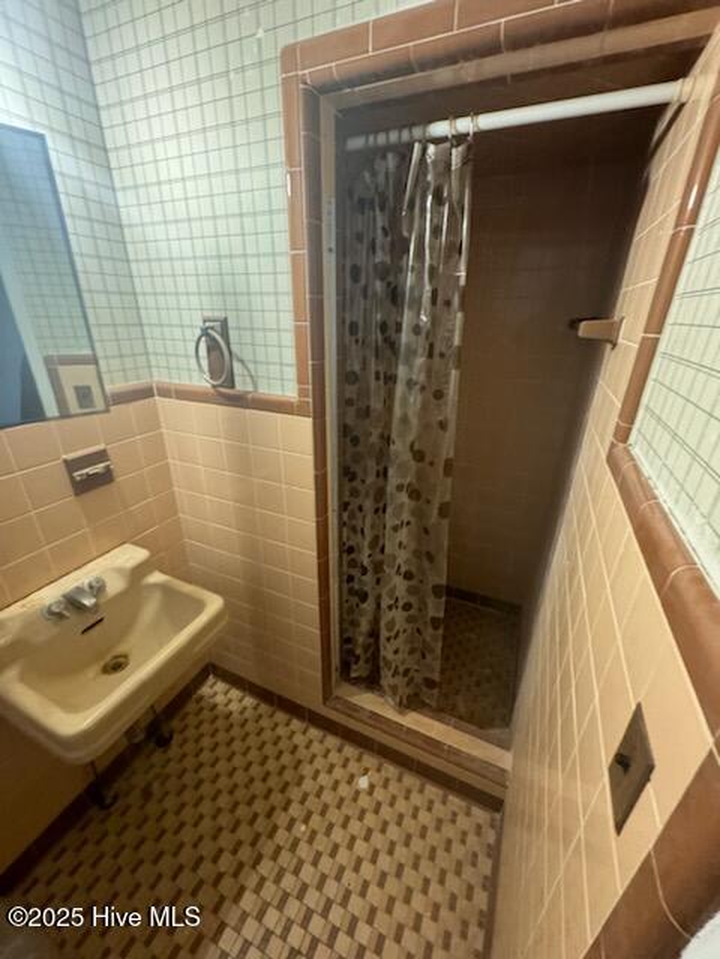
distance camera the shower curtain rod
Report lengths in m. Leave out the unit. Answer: 0.96
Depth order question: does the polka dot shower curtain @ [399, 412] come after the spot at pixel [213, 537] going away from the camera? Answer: Nope.
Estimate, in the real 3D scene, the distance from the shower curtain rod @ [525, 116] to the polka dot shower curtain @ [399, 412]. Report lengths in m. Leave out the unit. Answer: 0.70
